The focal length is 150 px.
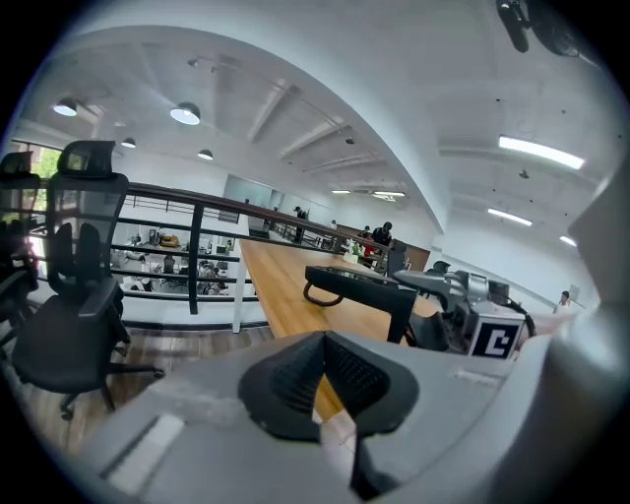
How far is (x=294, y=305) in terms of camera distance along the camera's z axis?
0.410m

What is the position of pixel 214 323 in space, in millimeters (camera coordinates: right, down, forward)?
(-867, 569, 1030)

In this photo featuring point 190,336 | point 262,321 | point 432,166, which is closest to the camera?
point 190,336

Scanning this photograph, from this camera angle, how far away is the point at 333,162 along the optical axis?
179.69 inches

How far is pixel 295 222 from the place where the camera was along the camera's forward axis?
47.98 inches

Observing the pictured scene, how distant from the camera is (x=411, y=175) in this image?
6.464 feet

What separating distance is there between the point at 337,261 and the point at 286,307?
32.88 inches

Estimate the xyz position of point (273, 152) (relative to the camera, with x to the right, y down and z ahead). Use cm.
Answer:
(-177.9, -408.2, 505.9)

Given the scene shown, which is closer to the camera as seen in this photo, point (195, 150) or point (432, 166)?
point (432, 166)

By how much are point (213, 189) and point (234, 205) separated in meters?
5.390

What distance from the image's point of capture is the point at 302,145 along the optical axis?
4044 millimetres

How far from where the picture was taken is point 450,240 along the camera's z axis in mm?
4067

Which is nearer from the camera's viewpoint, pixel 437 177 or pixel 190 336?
pixel 190 336

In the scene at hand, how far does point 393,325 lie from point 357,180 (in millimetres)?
6146

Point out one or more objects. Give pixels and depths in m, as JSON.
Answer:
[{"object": "lifted telephone", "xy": [353, 284], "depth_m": 0.219}]

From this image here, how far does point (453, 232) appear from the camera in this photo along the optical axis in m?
3.994

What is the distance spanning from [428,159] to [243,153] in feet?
19.111

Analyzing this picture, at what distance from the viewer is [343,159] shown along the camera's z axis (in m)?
4.254
